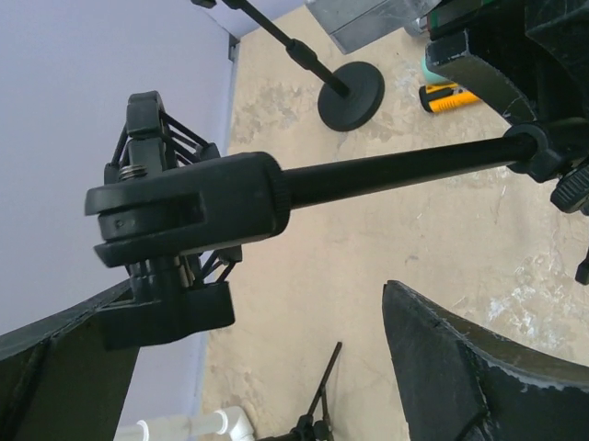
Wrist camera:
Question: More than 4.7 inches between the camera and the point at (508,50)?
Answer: yep

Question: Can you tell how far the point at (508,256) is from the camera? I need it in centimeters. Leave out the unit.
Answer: 43.2

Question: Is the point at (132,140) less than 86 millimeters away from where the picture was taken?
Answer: nope

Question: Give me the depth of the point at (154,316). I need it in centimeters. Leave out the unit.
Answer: 8.7

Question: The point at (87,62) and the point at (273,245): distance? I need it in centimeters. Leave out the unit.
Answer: 40.9

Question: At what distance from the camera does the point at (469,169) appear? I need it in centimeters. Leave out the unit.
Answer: 12.8

